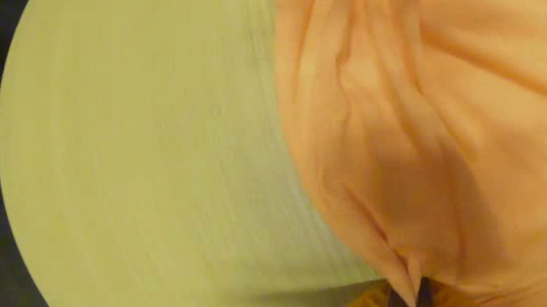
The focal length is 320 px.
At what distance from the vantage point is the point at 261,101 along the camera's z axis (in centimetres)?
15.8

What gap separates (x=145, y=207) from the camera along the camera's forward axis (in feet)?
0.616

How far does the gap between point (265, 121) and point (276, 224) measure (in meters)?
0.058

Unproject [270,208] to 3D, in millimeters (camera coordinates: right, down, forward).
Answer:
(-3, 31, 157)

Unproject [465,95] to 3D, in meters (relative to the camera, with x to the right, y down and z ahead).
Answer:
(0.086, -0.031, 0.121)

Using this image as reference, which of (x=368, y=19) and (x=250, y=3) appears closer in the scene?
(x=368, y=19)

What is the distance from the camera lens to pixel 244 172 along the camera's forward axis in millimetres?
161

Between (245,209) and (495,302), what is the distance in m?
0.145

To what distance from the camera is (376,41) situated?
0.130m

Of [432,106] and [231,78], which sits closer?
[432,106]

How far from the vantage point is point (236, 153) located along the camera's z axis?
0.163 metres

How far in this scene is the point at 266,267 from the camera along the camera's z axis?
15.9 centimetres

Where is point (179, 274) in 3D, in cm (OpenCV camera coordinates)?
(-6.7, 8.2, 18.1)

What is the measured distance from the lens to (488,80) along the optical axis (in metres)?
0.117

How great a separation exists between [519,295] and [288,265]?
0.415 feet

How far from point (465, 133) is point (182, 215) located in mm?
160

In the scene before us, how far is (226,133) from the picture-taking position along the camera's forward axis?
16.5cm

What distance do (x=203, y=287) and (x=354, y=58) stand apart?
168 millimetres

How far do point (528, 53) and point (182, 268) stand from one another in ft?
0.781

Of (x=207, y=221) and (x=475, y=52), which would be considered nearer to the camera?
(x=475, y=52)

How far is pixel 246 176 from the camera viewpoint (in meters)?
0.161
